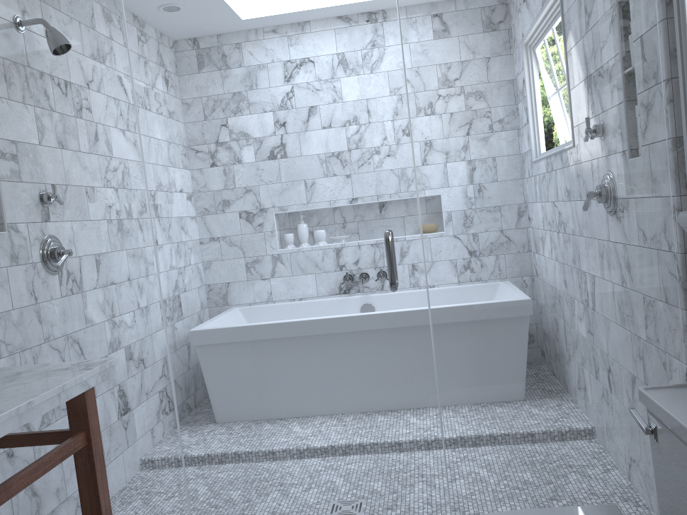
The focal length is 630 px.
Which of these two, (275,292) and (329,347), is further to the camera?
(275,292)

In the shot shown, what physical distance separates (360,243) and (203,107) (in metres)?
2.26

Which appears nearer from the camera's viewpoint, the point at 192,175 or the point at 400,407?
the point at 400,407

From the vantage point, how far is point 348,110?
6.41 metres

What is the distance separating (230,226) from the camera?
617 cm

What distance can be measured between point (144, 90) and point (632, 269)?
471 centimetres

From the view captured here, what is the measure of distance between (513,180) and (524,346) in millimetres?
1871

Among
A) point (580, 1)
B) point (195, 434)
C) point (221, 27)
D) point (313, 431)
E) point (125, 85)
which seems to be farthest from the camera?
point (221, 27)

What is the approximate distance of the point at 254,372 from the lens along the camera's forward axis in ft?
16.4

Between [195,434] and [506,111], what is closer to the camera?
[195,434]

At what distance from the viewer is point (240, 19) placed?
6.61 m

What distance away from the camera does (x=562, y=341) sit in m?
5.18

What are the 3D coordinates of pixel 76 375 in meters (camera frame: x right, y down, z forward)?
(-0.72, 0.32, 1.70)

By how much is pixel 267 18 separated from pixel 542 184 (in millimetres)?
3342

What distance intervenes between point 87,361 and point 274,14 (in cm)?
552

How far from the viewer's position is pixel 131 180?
18.5 feet

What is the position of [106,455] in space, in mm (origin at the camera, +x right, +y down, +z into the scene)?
(-1708, 1433, 4549)

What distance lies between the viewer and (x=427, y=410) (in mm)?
4805

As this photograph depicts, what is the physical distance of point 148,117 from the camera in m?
6.11

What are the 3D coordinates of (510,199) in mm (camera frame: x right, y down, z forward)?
(1628, -570, 6113)

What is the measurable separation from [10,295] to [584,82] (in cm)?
477

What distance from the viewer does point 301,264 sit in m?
5.95

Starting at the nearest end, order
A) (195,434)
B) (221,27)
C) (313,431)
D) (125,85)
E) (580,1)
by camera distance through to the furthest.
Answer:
1. (313,431)
2. (195,434)
3. (580,1)
4. (125,85)
5. (221,27)
